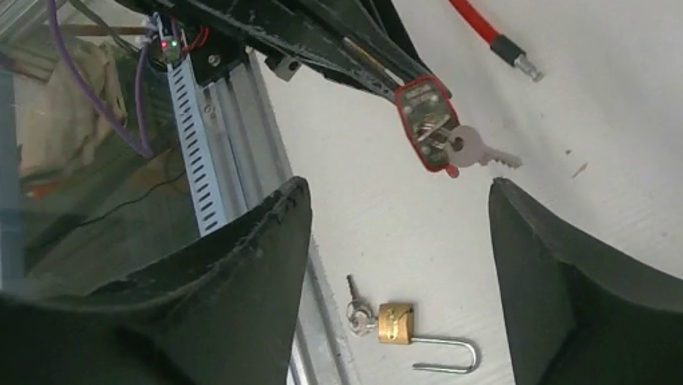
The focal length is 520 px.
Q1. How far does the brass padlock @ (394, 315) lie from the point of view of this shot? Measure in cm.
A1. 40.7 cm.

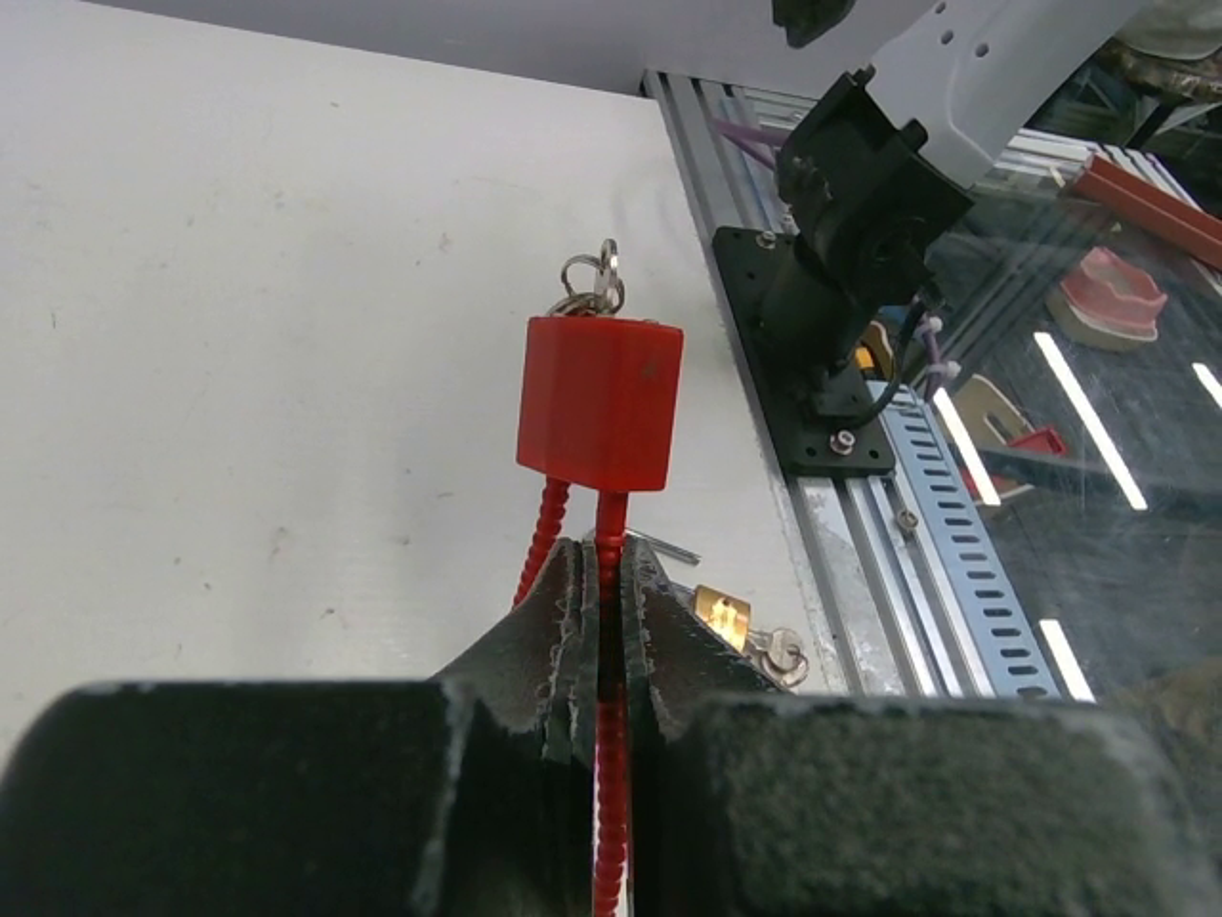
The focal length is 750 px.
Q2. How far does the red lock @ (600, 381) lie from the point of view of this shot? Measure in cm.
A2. 13.2 cm.

